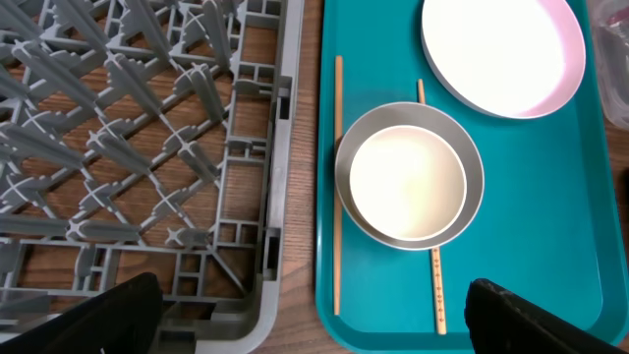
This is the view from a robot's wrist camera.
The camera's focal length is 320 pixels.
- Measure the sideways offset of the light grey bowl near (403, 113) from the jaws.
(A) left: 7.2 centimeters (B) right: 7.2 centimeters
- (B) right: 7.2 centimeters
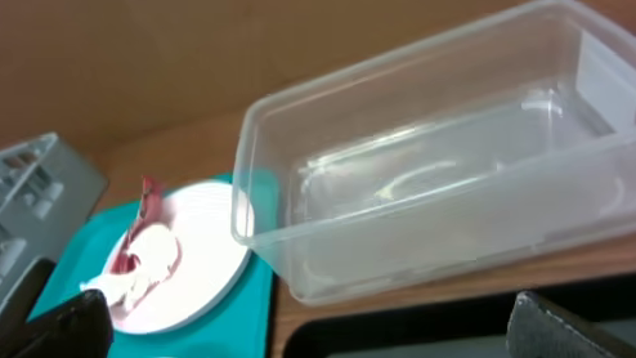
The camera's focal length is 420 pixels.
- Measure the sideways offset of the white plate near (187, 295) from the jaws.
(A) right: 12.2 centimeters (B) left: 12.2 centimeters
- (B) left: 12.2 centimeters
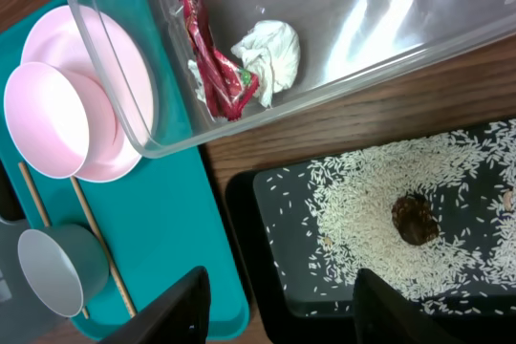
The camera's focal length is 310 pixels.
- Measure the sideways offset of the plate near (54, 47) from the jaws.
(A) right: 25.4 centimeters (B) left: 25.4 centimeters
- (B) left: 25.4 centimeters
